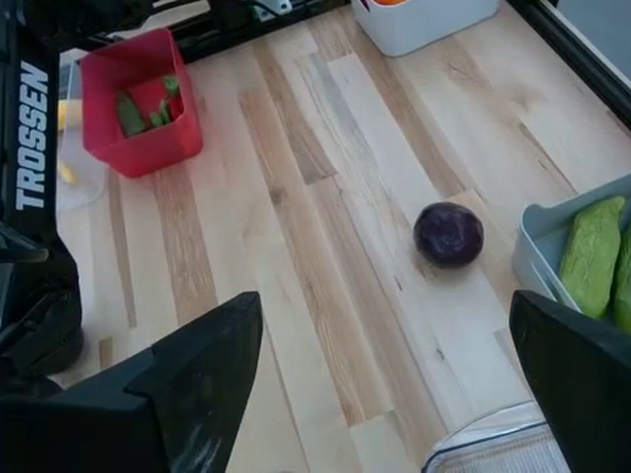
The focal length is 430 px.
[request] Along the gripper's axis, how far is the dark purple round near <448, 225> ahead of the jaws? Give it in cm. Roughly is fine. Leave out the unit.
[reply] 28
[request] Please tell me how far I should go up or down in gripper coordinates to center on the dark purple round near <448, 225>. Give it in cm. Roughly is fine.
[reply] 7 down
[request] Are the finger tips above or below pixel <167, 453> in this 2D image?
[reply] above
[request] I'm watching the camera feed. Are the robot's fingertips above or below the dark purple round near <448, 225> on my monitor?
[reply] below
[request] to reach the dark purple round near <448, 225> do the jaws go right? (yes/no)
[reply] yes
